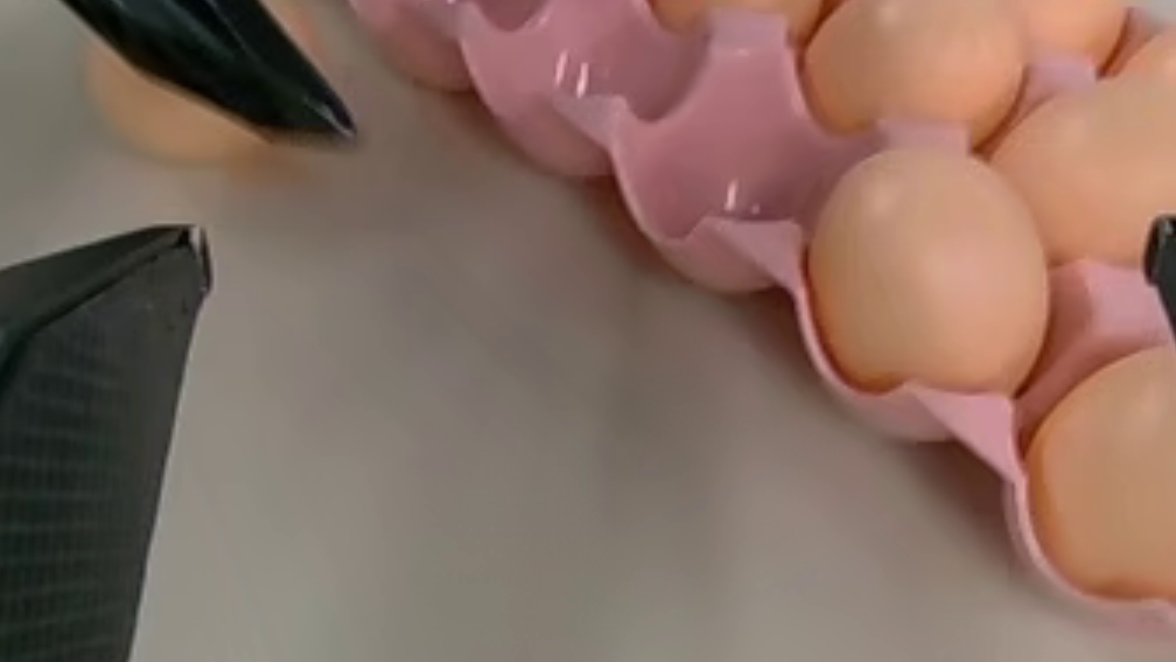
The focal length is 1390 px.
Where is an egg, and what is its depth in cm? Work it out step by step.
Location: (929, 278)
Opposite edges: (806, 269), (1044, 269)
Size in the image = 1044 - 806 = 238 px
Actual size ≈ 4.1 cm
Distance from the camera = focal length * actual size / size in the image = 1390 * 4.1 / 238 = 23.9 cm
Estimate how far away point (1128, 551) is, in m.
0.210
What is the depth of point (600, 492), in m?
0.237
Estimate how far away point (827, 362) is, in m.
0.239
